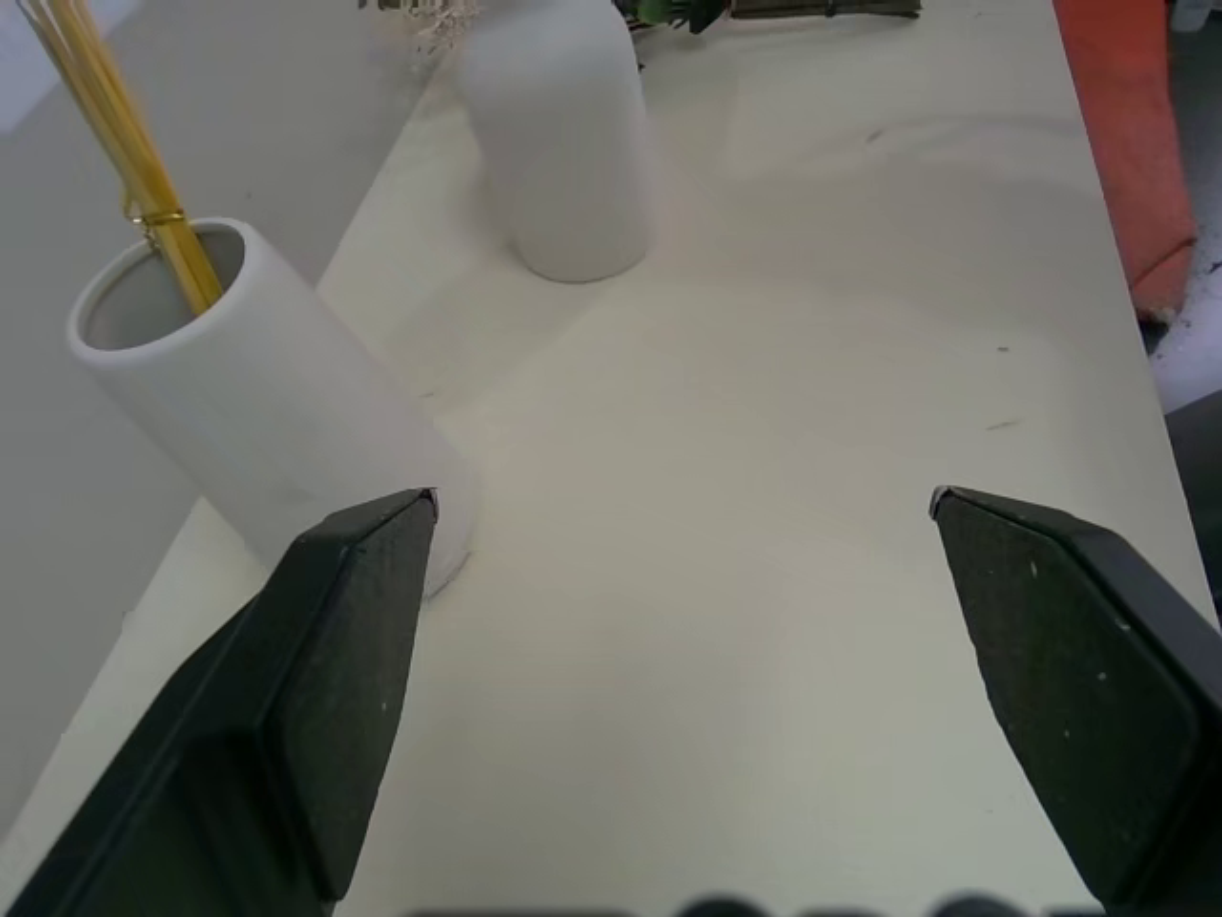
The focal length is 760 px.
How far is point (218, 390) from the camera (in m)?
0.208
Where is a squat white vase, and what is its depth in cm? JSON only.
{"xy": [260, 392], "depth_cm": 21.5}
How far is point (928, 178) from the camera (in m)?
0.360
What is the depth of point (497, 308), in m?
0.377
